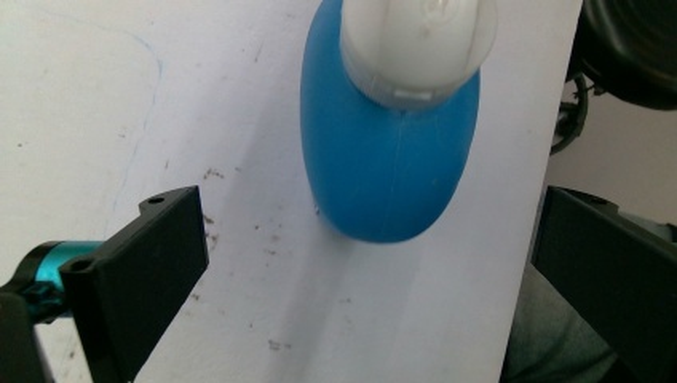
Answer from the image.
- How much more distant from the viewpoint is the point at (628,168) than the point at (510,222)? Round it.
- 67 centimeters, approximately.
